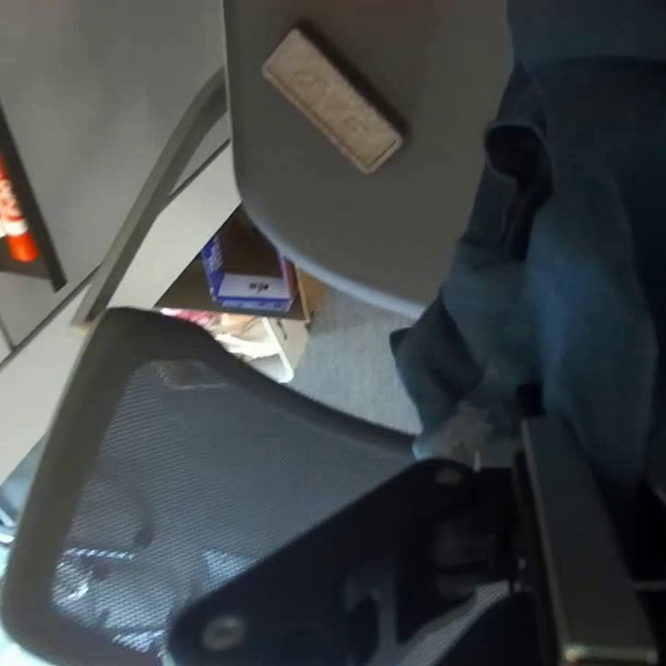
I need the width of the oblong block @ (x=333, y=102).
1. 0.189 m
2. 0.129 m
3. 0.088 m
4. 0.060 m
4. 0.060 m
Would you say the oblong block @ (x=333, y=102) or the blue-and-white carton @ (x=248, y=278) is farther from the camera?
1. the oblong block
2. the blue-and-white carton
2. the blue-and-white carton
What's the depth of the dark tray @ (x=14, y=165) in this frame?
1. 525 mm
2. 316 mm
1. 525 mm
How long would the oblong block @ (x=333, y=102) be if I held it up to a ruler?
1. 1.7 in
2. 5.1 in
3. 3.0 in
2. 5.1 in
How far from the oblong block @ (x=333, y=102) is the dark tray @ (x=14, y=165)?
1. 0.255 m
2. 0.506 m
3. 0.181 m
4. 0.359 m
1. 0.255 m
